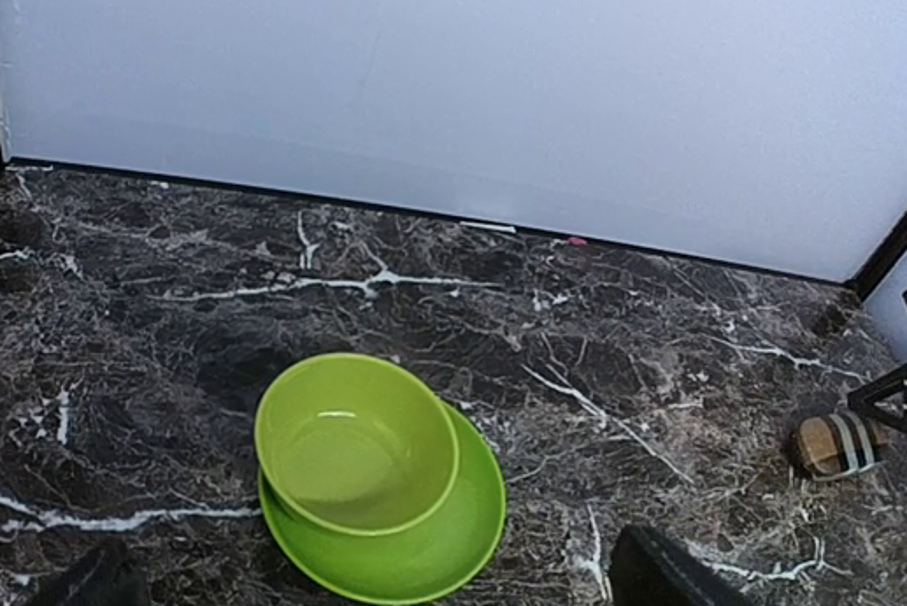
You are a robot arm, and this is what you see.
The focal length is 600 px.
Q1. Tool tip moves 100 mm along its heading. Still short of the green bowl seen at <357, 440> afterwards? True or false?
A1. true

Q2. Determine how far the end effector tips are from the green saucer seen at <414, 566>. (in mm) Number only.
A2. 253

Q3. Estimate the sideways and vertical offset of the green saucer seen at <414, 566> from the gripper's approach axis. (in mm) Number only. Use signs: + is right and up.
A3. [24, -202]

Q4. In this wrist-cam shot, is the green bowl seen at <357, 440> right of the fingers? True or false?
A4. false

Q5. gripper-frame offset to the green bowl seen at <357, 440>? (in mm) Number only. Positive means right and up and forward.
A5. [-10, -161, 217]

